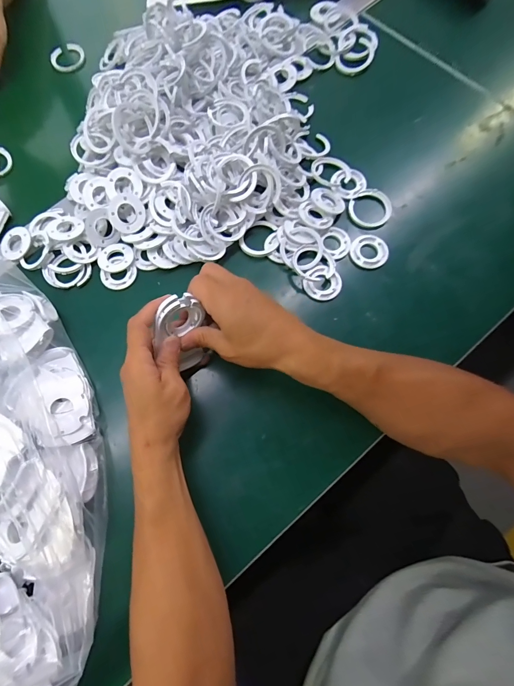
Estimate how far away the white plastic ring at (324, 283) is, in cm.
39.0
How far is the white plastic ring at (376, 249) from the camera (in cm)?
39.7
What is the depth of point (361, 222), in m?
0.406
